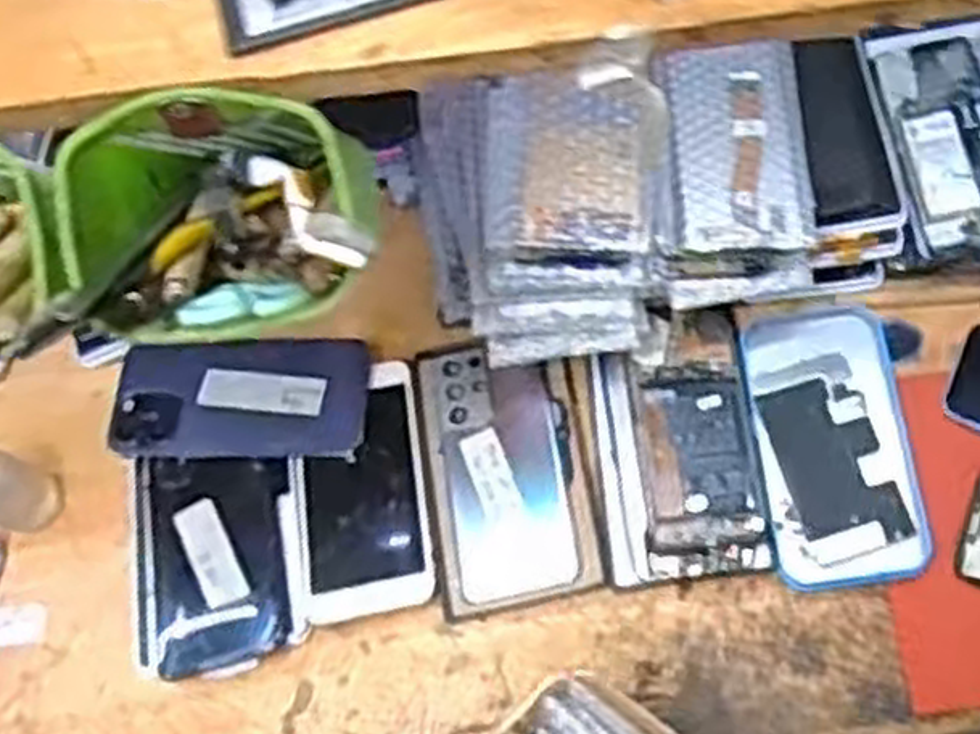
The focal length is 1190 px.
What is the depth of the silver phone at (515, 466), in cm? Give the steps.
Edge pixels: (475, 349), (502, 608)
Real span across the line of sight: about 16.4 cm
Span in the image = sqrt((502 - 475)^2 + (608 - 349)^2) = 260 px
Depth = focal length * real span / span in the image = 1190 * 16.4 / 260 = 75.1 cm
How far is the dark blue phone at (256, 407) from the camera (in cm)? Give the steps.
Edge pixels: (114, 399), (368, 399)
Real span across the line of sight: about 16.2 cm
Span in the image = 368 - 114 = 254 px
Depth = focal length * real span / span in the image = 1190 * 16.2 / 254 = 75.9 cm
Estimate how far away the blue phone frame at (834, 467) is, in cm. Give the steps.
Edge pixels: (804, 309), (859, 586)
Real span across the line of sight: about 18.1 cm
Span in the image = sqrt((859 - 804)^2 + (586 - 309)^2) = 282 px
Depth = focal length * real span / span in the image = 1190 * 18.1 / 282 = 76.4 cm
